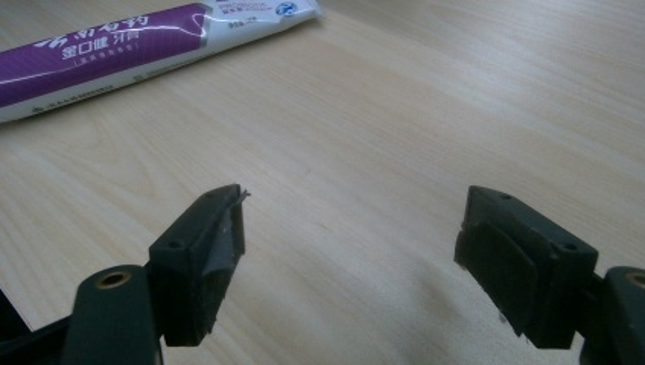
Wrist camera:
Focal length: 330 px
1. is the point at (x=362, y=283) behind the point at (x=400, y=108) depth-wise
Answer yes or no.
no
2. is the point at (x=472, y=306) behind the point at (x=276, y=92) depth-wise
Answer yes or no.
no
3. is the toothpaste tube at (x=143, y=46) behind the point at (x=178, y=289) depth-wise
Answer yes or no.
yes
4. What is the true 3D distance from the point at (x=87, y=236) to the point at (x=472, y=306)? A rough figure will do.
6 in
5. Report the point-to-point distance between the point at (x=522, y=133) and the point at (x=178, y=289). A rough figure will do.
6 in
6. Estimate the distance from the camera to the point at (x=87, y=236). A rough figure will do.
5 in
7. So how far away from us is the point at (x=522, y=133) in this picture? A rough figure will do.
6 in
